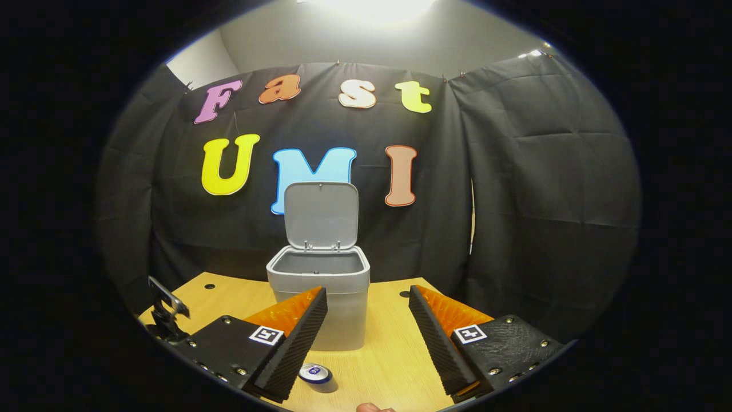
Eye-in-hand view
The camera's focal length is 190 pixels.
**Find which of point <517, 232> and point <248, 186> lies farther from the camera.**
point <248, 186>

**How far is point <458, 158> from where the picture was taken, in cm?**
73.8

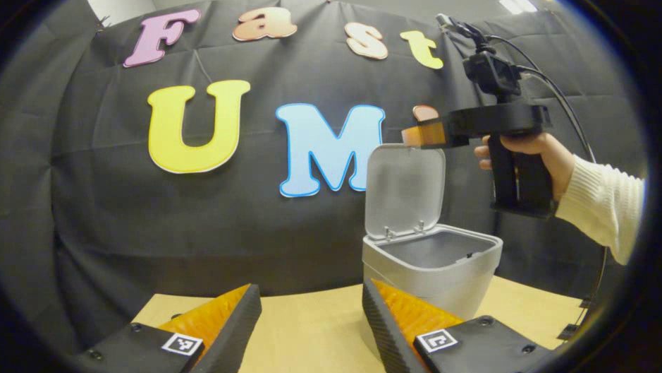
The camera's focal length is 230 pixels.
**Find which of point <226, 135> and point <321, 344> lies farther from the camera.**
point <226, 135>

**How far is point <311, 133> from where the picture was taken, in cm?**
69.4

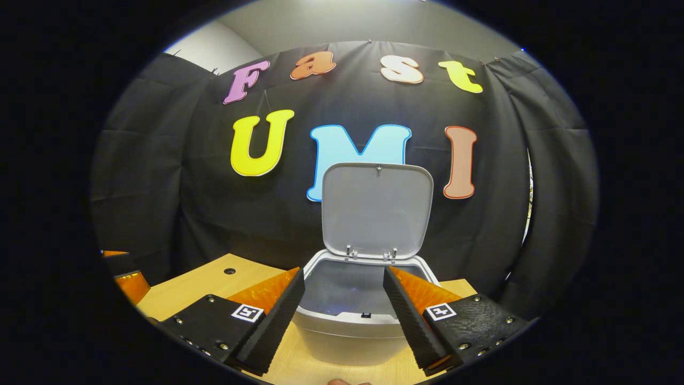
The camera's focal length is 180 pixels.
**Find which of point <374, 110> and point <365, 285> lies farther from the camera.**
point <374, 110>

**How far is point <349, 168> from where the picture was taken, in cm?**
26.9

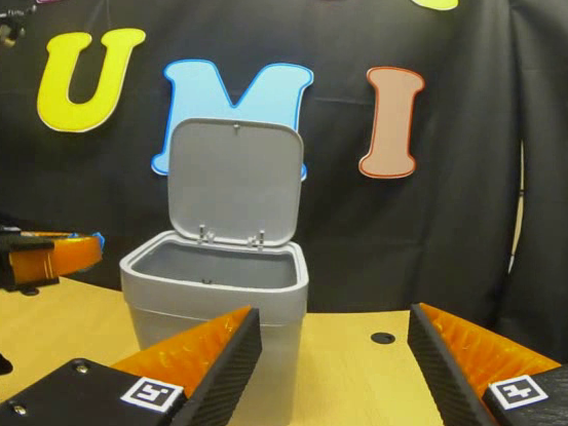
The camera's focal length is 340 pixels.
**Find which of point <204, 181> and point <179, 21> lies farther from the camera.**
point <179, 21>

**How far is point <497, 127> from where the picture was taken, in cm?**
64.1

